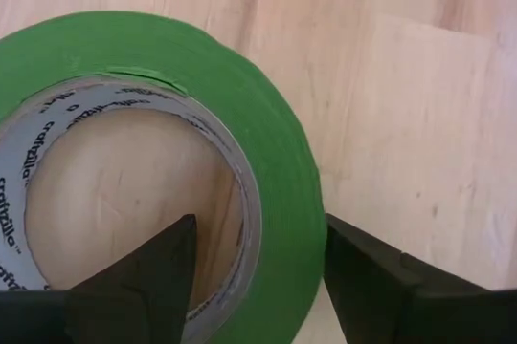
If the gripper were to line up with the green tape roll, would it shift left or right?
That's left.
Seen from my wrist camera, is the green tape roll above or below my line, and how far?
Estimate: 2 inches up.
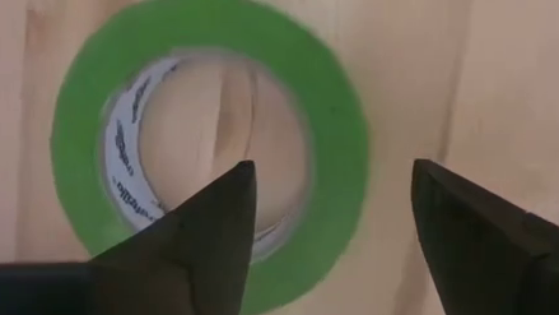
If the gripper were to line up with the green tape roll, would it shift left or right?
That's left.
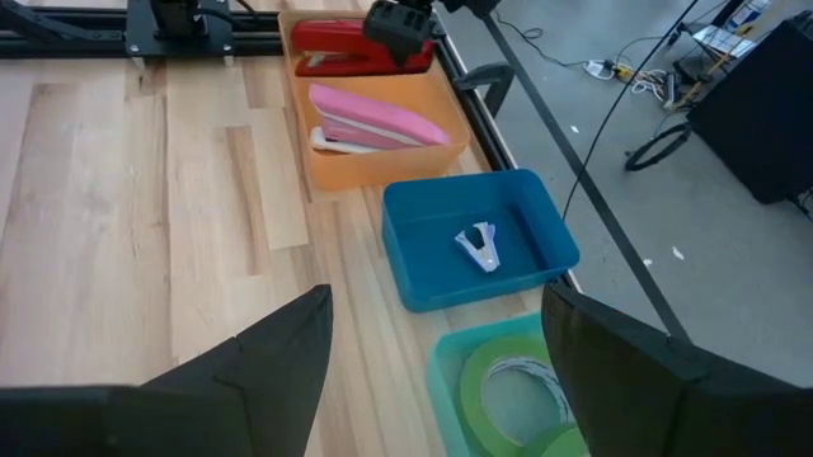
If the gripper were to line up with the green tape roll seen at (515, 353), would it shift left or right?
That's right.
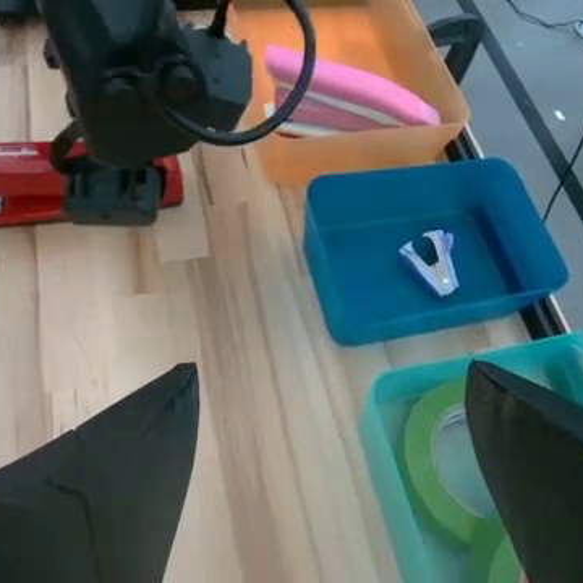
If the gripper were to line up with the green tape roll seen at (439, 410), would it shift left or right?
That's right.
